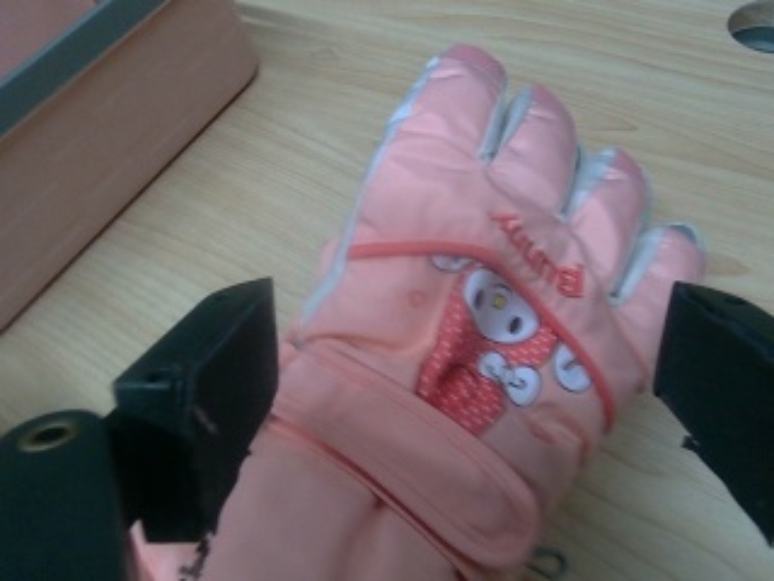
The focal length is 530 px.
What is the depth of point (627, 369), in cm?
14.4
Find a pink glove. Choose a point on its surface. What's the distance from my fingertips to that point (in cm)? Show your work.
Where the fingertips would meet: pixel (456, 320), depth ~ 11.2 cm
Pink glove: pixel (470, 347), depth ~ 13.1 cm
Ahead = object depth - fingertip depth = 13.1 - 11.2 = 1.9 cm
Right of the fingertips ~ 0.5 cm
Down from the fingertips ~ 0.8 cm
Distance = sqrt(ahead**2 + right**2 + down**2) = sqrt(1.9**2 + 0.5**2 + 0.8**2) = 2.1 cm
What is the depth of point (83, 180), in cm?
26.4
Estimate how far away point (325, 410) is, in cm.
11.5
